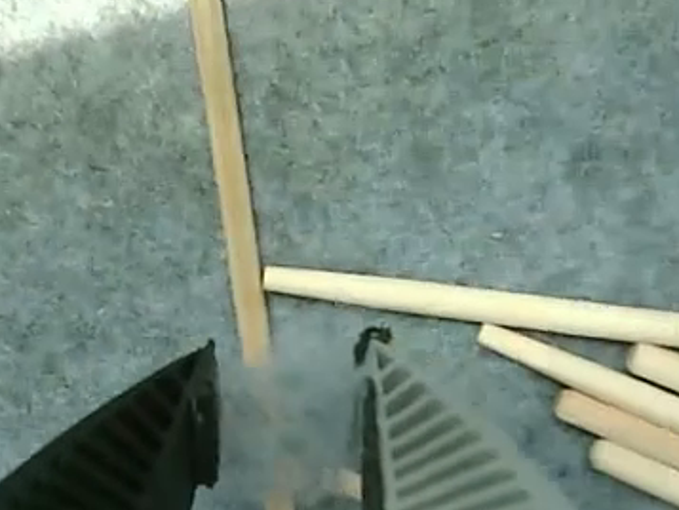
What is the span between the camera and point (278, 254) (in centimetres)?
15.9

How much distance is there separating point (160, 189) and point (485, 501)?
8.7 centimetres

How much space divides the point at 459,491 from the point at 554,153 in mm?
71

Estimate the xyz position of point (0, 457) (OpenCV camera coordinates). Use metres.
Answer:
(-0.069, 0.042, 0.171)

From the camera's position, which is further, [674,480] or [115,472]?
[674,480]

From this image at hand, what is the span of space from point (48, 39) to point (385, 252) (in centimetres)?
7.4

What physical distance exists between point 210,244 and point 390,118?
4.0 centimetres

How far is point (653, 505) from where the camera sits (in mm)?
160

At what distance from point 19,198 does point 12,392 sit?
0.130 ft

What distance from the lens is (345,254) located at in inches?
6.22

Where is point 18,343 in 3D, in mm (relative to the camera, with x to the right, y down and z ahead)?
(-64, 18, 166)

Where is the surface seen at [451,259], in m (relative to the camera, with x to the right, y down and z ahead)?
(0.020, 0.001, 0.157)

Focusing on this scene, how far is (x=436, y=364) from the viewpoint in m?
0.16

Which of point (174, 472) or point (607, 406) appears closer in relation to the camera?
point (174, 472)

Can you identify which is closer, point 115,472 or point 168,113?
point 115,472

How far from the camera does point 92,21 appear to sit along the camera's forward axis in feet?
0.51

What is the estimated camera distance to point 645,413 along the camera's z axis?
154mm

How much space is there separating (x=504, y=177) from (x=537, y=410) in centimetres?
4.2

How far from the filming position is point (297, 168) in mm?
156

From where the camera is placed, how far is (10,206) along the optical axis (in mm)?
162

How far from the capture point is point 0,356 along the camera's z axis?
0.548 feet
